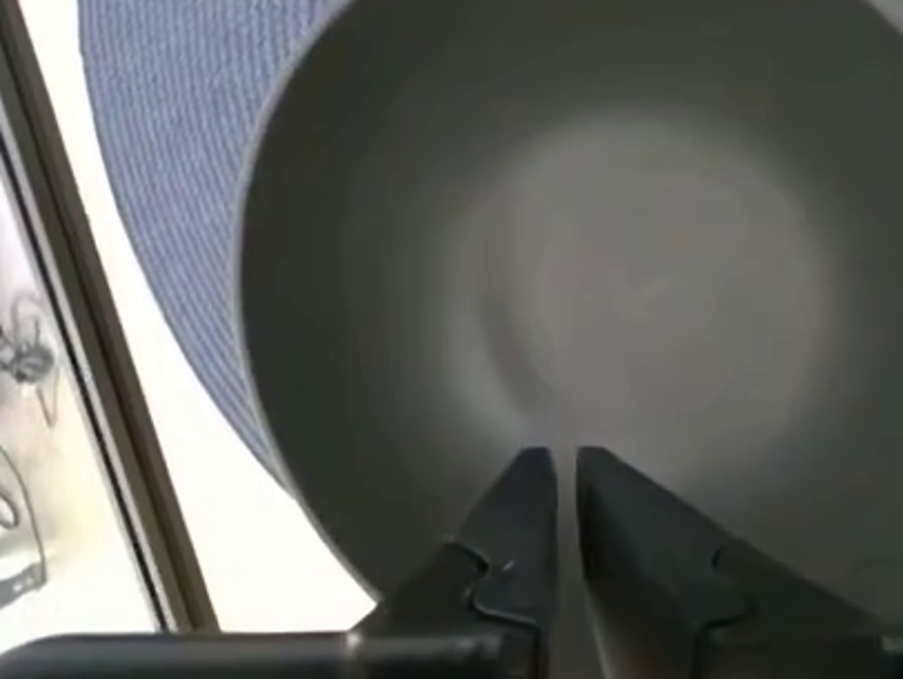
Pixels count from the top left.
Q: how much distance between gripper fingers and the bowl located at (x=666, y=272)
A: About 0.076 meters.
